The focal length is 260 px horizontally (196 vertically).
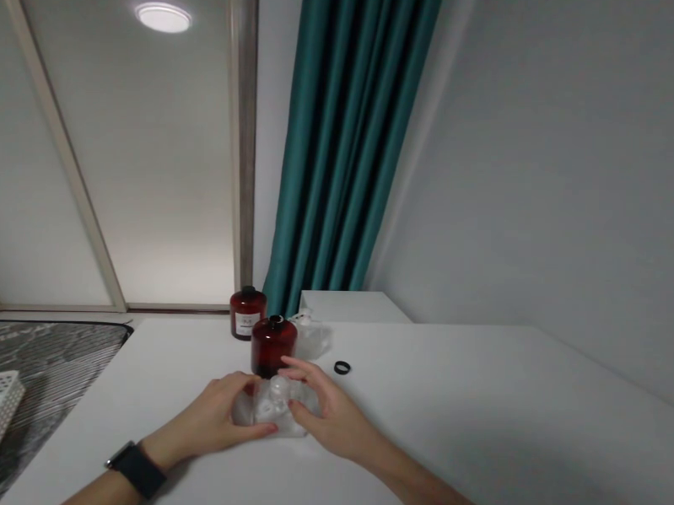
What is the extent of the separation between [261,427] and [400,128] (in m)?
1.182

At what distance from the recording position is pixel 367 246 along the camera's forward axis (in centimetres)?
132.6

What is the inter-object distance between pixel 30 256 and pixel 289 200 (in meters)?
1.646

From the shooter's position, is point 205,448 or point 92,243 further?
point 92,243

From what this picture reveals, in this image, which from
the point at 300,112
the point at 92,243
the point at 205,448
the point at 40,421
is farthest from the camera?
the point at 92,243

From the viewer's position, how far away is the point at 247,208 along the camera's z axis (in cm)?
120.3

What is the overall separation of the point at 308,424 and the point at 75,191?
62.38 inches

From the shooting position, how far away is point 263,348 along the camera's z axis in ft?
1.271

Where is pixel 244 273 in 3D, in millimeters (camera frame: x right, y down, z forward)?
(-505, 150, 1393)

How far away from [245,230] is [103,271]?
992 millimetres

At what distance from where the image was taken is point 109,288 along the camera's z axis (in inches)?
54.90

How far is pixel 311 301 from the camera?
1.342 metres

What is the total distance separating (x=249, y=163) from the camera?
43.34 inches

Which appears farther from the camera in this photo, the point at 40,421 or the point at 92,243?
the point at 92,243

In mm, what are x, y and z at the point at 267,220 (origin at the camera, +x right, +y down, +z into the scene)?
(-316, -200, 1205)

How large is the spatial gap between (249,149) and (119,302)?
157.3 cm

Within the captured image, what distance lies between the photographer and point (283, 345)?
1.297 feet

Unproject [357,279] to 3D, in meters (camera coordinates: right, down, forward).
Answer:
(0.098, 0.189, 1.437)

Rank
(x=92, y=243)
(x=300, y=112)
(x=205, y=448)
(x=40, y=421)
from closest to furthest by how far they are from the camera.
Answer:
(x=205, y=448), (x=40, y=421), (x=300, y=112), (x=92, y=243)

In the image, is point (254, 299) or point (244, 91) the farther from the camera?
point (244, 91)

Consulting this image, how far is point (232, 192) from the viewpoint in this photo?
1.272 meters

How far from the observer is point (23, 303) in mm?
1365

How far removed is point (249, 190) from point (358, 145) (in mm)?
483
